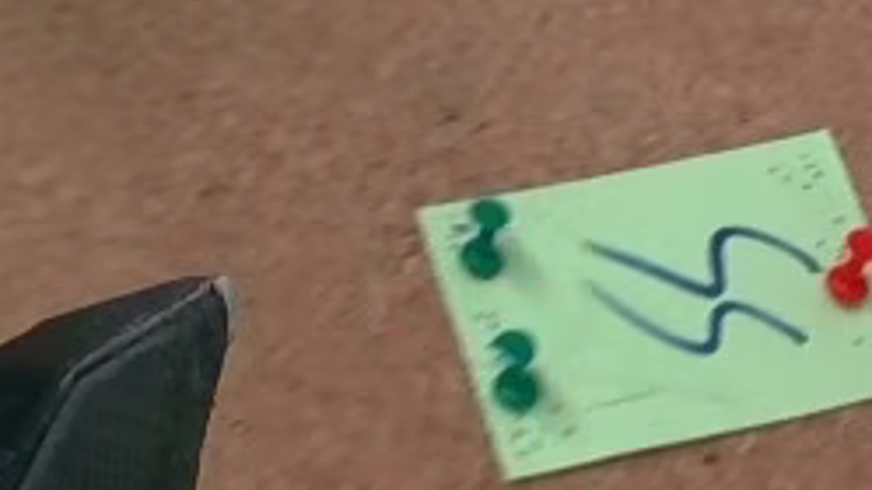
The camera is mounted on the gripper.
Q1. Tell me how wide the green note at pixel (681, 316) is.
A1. Around 66 millimeters, I'd say.

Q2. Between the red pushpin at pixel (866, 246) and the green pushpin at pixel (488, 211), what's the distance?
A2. It's about 61 millimeters.

